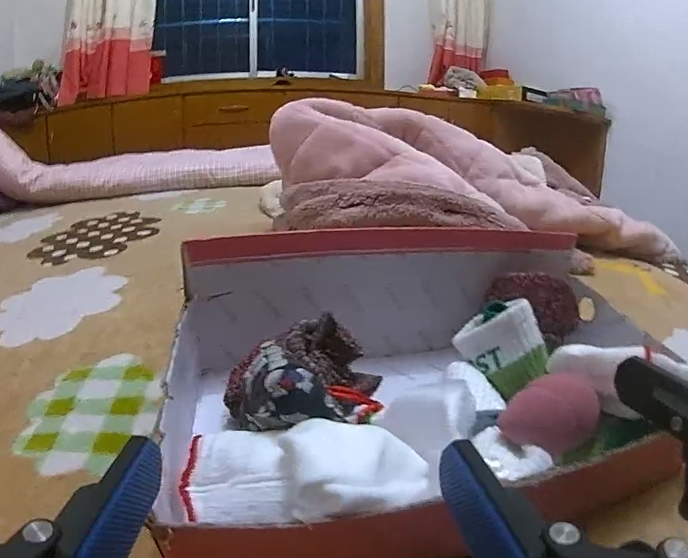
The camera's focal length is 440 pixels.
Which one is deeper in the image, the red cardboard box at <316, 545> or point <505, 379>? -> point <505, 379>
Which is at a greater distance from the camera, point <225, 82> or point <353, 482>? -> point <225, 82>
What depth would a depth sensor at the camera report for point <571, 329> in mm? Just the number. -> 261
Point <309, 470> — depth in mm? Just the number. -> 120
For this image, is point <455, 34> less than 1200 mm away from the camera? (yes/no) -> No
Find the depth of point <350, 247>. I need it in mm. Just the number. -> 262
